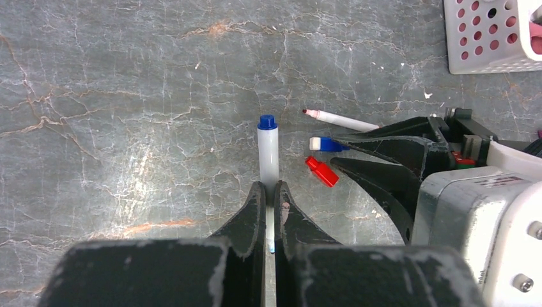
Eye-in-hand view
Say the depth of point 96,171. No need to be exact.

Roughly 21 cm from the viewpoint.

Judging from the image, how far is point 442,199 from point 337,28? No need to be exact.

I get 22 cm.

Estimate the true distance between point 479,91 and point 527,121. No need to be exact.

They're about 9 cm apart.

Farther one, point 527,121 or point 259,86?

My answer is point 527,121.

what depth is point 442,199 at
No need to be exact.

10 cm, roughly.

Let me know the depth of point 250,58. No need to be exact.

It's 25 cm away.

